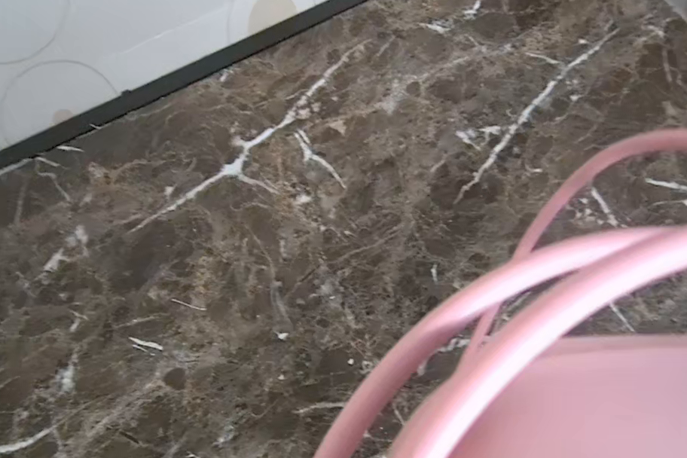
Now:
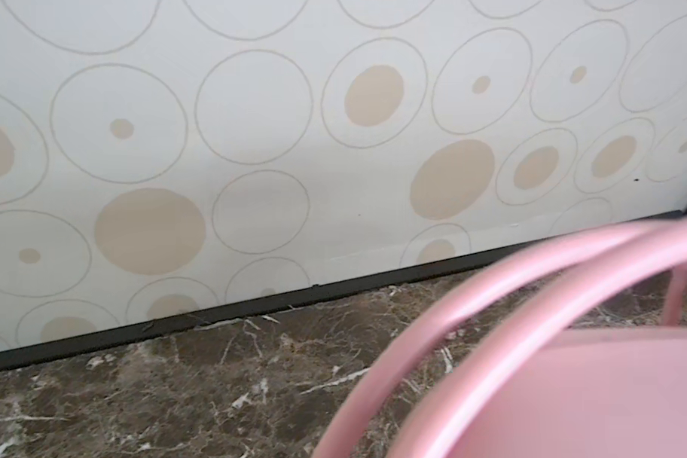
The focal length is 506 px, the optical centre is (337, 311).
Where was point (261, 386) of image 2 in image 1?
[77, 235]
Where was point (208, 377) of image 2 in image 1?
[4, 243]
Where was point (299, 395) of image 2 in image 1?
[129, 235]
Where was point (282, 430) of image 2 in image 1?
[116, 281]
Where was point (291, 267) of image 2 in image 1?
[80, 74]
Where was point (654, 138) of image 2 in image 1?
out of view
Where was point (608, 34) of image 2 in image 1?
out of view
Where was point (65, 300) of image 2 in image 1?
out of view
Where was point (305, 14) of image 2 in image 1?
out of view
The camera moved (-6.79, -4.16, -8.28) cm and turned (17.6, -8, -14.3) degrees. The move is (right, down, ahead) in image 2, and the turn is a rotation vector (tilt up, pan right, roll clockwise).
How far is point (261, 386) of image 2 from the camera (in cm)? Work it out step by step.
Same point in image 1: (77, 235)
Lens distortion: small
With the camera's turn undone = (77, 235) rotated by (-17.6, 8, 14.3) degrees = (170, 341)
Disparity in x = 170 - 261 = -91 px
Pixels from centre = 170 - 337 = -167 px
Depth = (focal length * move right - pixels from centre * move ahead) / disparity = (506 * (-6.79) - (-167) * (-8.28)) / (-91) = (-3435.74 - 1382.76) / (-91) = -4818.5 / (-91) = 53.0 cm
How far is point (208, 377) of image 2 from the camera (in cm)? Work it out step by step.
Same point in image 1: (4, 243)
Lens distortion: small
With the camera's turn undone = (4, 243) rotated by (-17.6, 8, 14.3) degrees = (107, 332)
Disparity in x = 107 - 208 = -101 px
Pixels from centre = 107 - 337 = -230 px
Depth = (focal length * move right - pixels from centre * move ahead) / disparity = (506 * (-6.79) - (-230) * (-8.28)) / (-101) = (-3435.74 - 1904.4) / (-101) = -5340.14 / (-101) = 52.9 cm
